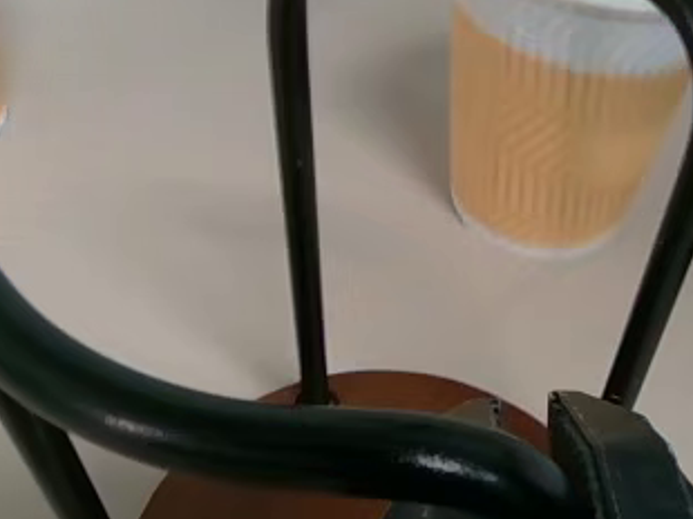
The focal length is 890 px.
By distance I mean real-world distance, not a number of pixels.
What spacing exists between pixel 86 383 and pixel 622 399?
0.11m

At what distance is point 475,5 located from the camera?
218 mm

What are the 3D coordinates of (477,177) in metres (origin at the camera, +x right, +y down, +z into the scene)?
(0.037, -0.023, 0.253)

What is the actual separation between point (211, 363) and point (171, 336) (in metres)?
0.01

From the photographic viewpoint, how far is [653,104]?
0.704 feet

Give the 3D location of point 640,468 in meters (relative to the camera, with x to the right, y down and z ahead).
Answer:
(0.025, 0.018, 0.073)

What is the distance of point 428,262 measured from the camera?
0.839ft

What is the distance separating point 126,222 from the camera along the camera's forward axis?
0.26 meters

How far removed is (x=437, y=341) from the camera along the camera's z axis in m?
0.23

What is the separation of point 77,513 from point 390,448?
0.226ft

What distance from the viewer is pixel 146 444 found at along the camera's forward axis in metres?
0.06

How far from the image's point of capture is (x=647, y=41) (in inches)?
7.83

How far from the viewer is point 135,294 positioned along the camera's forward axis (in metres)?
0.24

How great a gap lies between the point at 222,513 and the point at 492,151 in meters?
0.12

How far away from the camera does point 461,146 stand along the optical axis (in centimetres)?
25.2

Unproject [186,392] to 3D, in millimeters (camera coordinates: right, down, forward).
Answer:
(-11, 10, 63)

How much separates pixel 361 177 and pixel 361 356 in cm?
7.2

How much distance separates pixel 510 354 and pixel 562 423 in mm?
149
